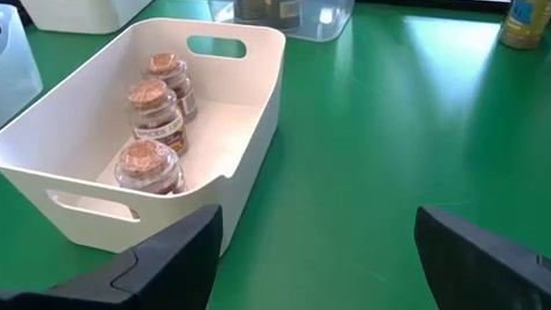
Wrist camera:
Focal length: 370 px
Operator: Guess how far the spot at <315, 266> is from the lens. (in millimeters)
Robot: 238 mm
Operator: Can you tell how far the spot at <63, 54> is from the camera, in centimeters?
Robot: 45.9 cm
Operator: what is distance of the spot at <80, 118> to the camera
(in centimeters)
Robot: 27.3 cm
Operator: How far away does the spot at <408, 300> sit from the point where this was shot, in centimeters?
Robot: 22.1 cm
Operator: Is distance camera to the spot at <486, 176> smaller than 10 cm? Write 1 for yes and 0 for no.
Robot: 0
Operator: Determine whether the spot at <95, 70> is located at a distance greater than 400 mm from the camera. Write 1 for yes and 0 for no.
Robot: 0
